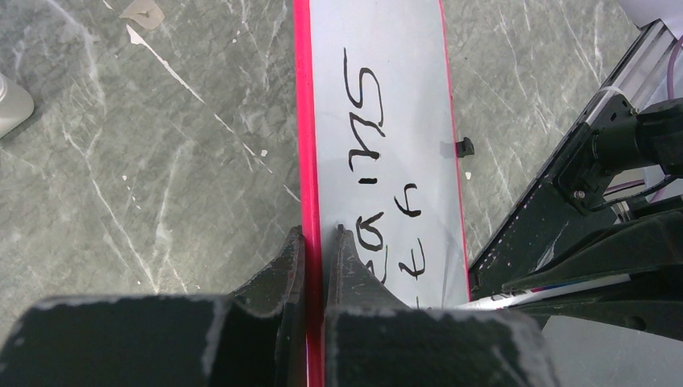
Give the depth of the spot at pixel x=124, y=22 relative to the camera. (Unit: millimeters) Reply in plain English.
The estimated depth of the spot at pixel x=124, y=22 from the camera is 328 millimetres.

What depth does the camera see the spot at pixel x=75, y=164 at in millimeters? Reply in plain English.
The range from the camera to the spot at pixel x=75, y=164 is 301 millimetres.

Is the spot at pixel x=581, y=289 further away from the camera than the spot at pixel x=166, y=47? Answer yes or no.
no

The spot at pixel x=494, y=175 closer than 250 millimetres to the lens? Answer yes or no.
no

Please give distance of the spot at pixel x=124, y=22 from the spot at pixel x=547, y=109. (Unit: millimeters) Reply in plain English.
Measured point to point, the spot at pixel x=124, y=22 and the spot at pixel x=547, y=109 are 516 millimetres apart.

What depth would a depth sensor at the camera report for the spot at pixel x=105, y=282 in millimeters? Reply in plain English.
The picture puts the spot at pixel x=105, y=282 at a depth of 298 millimetres.

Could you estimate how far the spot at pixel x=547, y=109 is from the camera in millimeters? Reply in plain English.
The z-distance from the camera to the spot at pixel x=547, y=109 is 477 millimetres.

